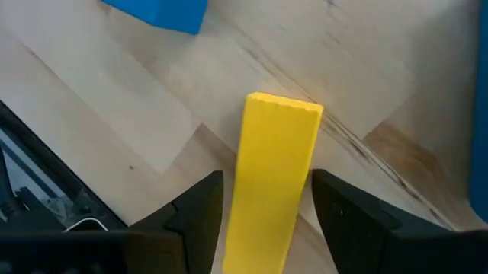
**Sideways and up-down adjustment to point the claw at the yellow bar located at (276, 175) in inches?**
right 0.0 in, up 0.3 in

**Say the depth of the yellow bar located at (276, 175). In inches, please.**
3.8 in

